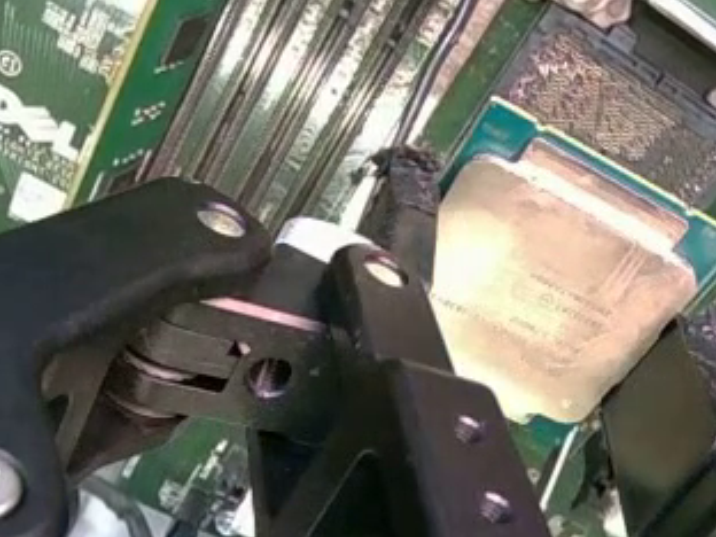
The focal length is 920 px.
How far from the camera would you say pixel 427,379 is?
About 8.9 cm from the camera.
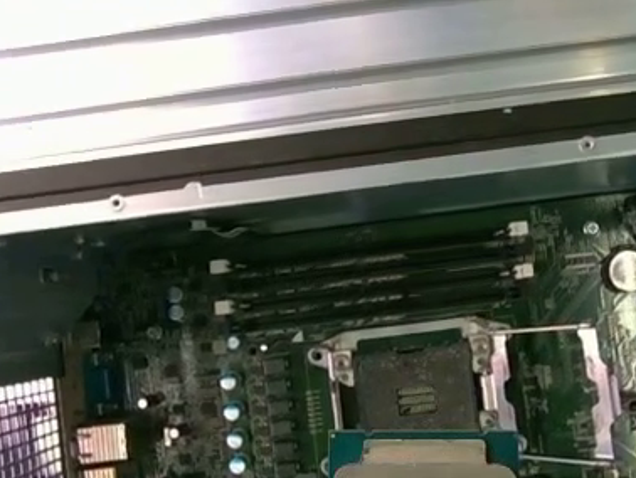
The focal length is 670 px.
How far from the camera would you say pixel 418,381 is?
About 32.8 cm from the camera.
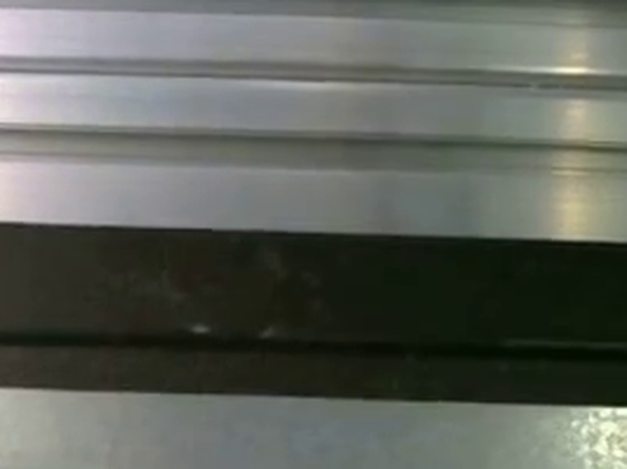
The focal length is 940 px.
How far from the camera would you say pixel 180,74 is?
About 24.8 cm from the camera.
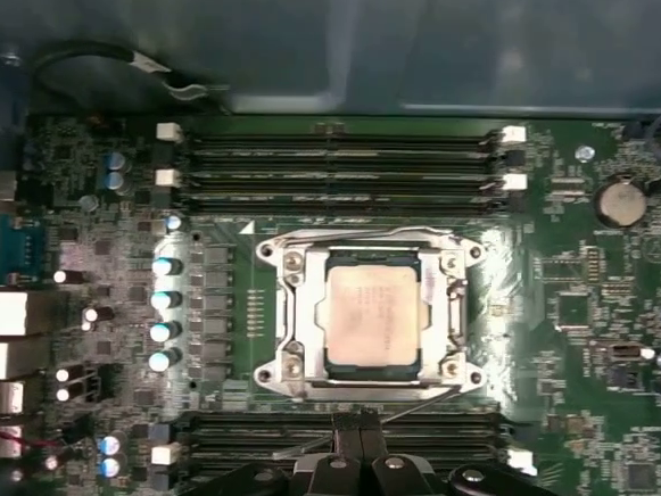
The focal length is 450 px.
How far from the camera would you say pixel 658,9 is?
About 13.1 cm from the camera.
